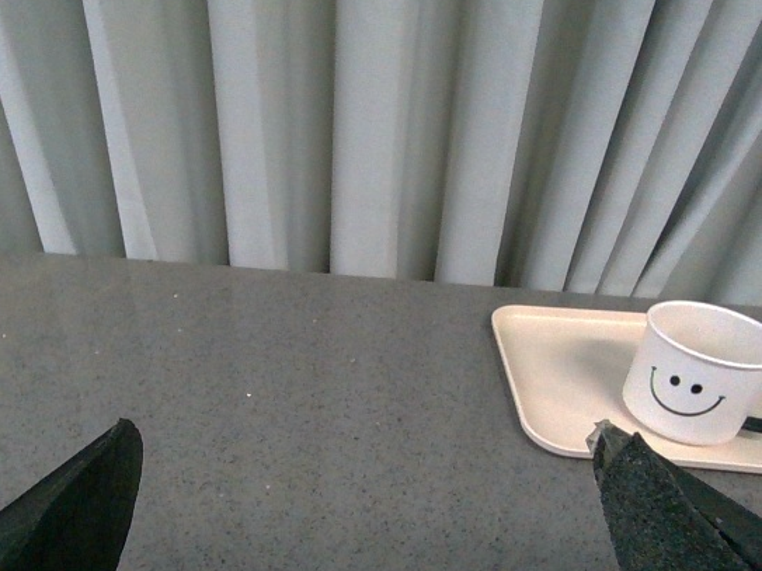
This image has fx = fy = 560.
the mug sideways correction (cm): right 27.8
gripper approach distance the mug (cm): 25.9
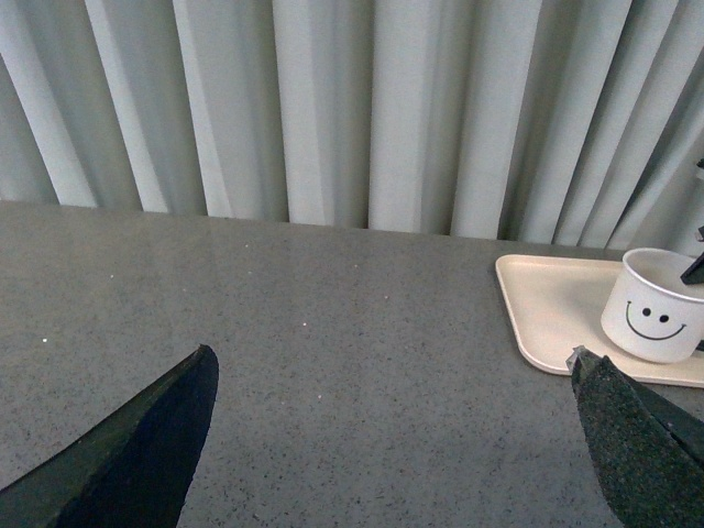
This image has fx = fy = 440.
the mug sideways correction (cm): right 27.9
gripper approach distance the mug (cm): 26.0
